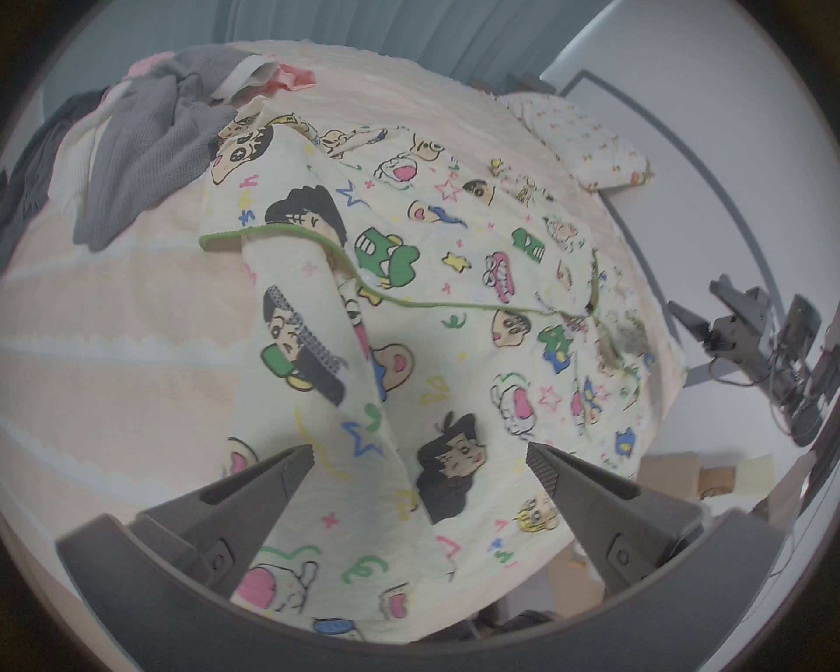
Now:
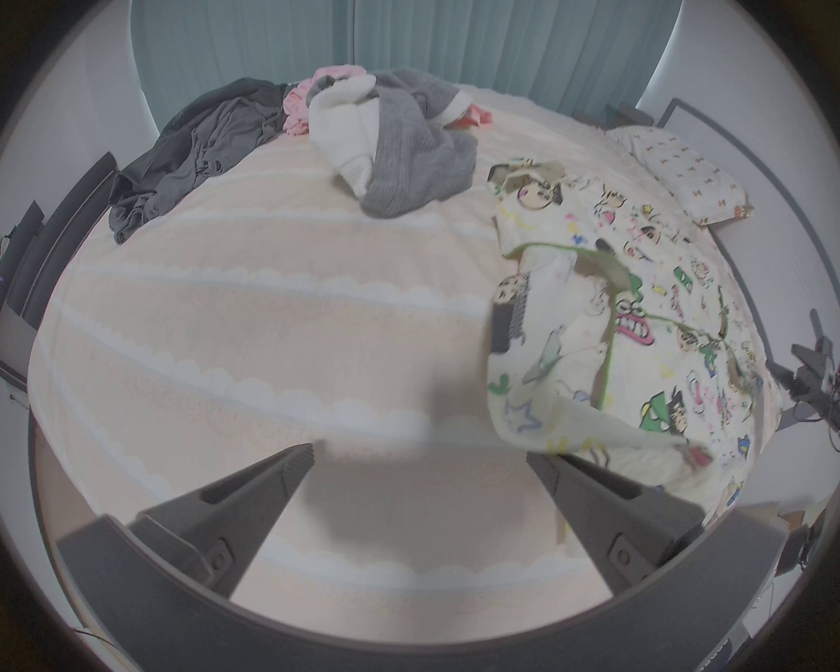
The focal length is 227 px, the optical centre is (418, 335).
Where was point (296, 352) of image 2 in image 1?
out of view
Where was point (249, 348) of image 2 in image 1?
out of view
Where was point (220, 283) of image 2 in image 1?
out of view
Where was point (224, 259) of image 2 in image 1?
out of view
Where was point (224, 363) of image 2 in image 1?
out of view
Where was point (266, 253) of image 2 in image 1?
out of view
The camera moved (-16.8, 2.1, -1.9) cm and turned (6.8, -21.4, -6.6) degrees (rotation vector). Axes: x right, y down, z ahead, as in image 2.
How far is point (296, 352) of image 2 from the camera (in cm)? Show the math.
Same point in image 1: out of view, so can't triangulate
Estimated depth: about 11.9 cm
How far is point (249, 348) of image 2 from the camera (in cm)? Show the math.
Same point in image 1: out of view, so can't triangulate
Estimated depth: about 11.7 cm
